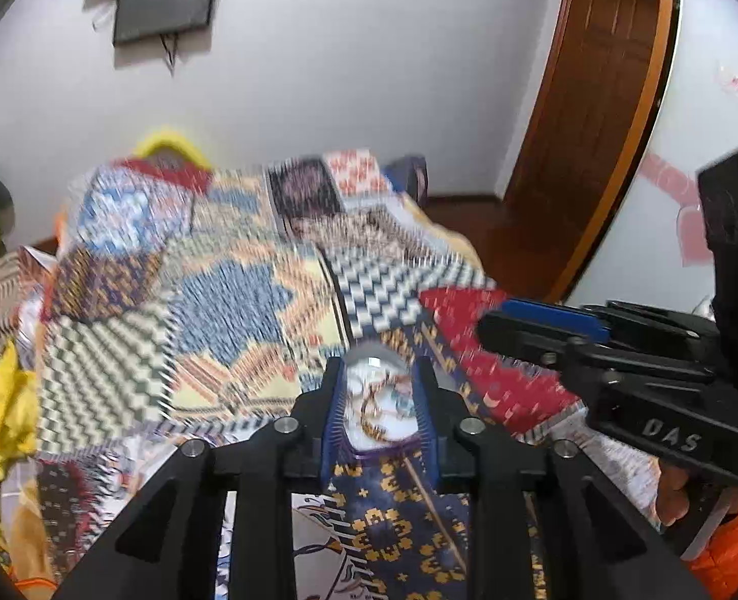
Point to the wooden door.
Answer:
(584, 112)
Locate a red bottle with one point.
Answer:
This image doesn't seem to have a red bottle in it.
